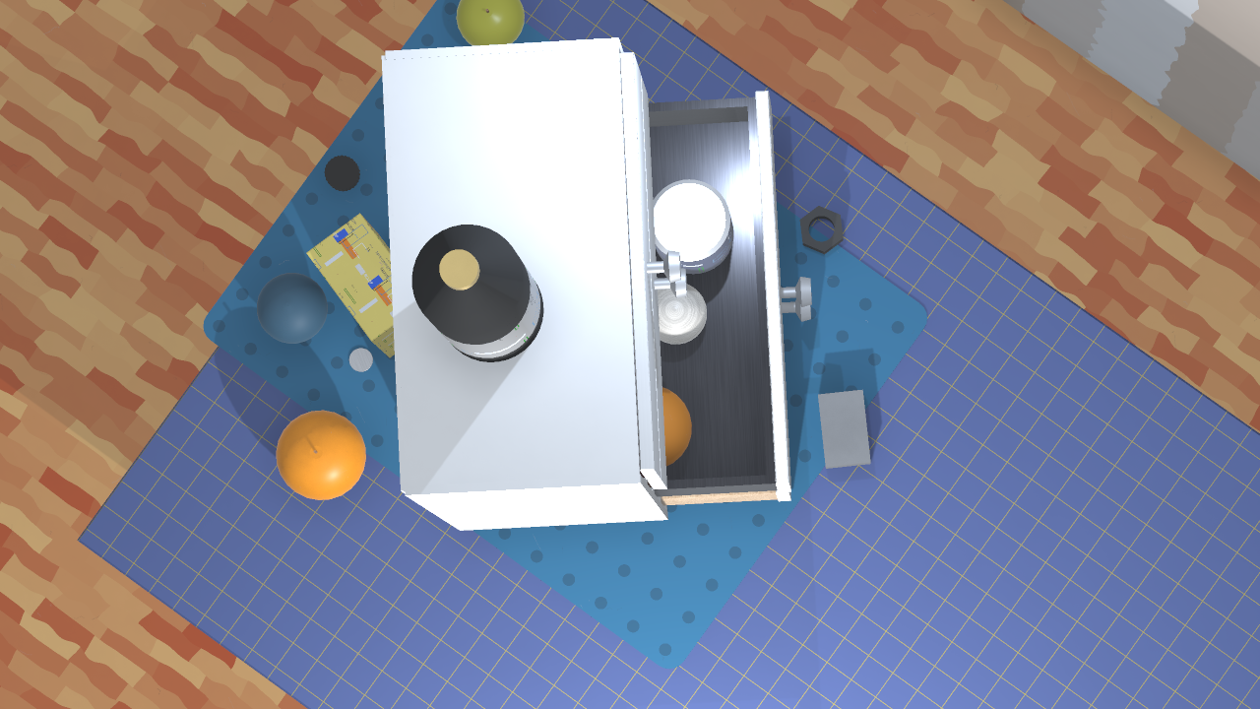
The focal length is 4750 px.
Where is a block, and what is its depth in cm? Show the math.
Position in the image: (844, 428)
Opposite edges: (840, 392), (848, 466)
Span in the image = sqrt((848 - 840)^2 + (466 - 392)^2) = 74 px
Physical span: about 7.0 cm
Distance from the camera = focal length * physical span / span in the image = 4750 * 7.0 / 74 = 449.3 cm
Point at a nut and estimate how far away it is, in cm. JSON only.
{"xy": [815, 216], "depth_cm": 447.1}
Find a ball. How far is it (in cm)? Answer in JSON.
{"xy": [680, 315], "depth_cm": 429.3}
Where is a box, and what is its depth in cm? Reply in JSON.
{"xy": [360, 278], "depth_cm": 434.2}
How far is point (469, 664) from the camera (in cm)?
447.1
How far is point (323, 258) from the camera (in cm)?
434.5
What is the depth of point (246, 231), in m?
5.301
